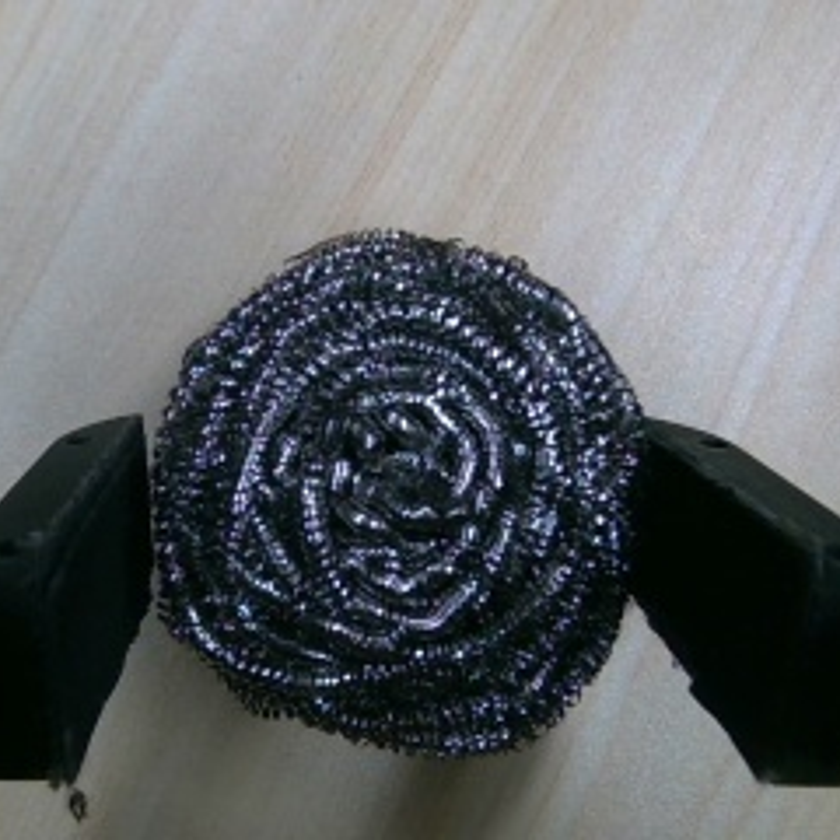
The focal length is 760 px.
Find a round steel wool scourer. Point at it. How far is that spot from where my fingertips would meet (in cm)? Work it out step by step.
Where the fingertips would meet: at (383, 470), depth ~ 11.4 cm
Round steel wool scourer: at (397, 446), depth ~ 7.7 cm
Ahead = object depth - fingertip depth = 7.7 - 11.4 = -3.7 cm
Right of the fingertips ~ -0.2 cm
Down from the fingertips ~ -0.5 cm
Straight-line distance = sqrt(ahead**2 + right**2 + down**2) = sqrt((-3.7)**2 + (-0.2)**2 + (-0.5)**2) = 3.7 cm
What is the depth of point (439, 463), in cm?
7.8
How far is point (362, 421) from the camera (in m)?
0.077
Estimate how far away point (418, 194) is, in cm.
11.9
